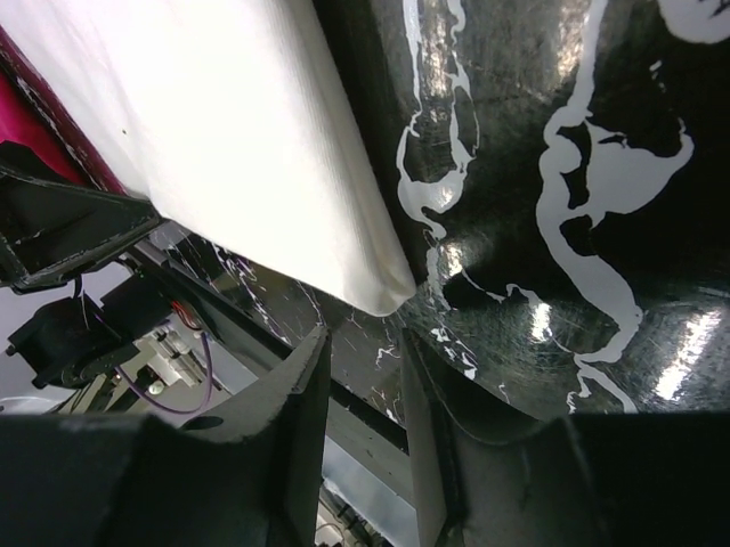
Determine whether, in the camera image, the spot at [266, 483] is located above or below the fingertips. below
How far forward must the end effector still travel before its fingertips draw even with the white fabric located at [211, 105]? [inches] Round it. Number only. 2
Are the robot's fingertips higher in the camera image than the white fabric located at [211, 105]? no
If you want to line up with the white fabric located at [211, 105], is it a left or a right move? left
